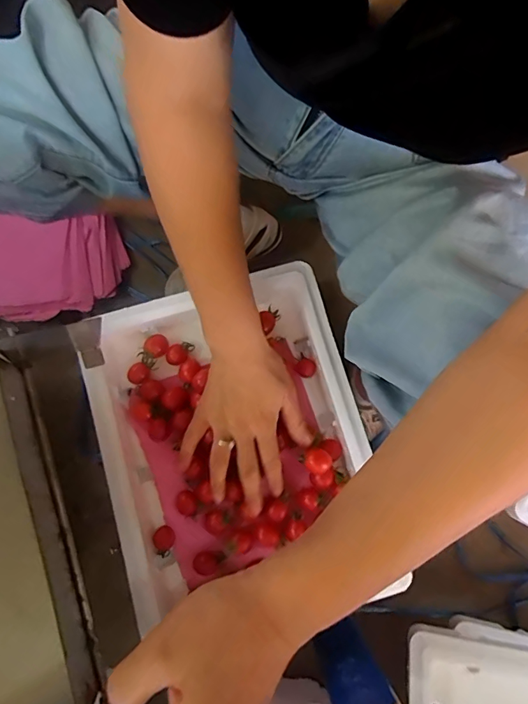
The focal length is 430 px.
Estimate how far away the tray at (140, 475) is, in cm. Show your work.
Endpoints: (74, 324), (156, 624)
True span ≈ 32.4 cm
Apparent span = √((156 − 74)² + (624 − 324)²) = 311 px
Depth = focal length × true span ÷ apparent span = 430 × 32.4 ÷ 311 = 44.8 cm
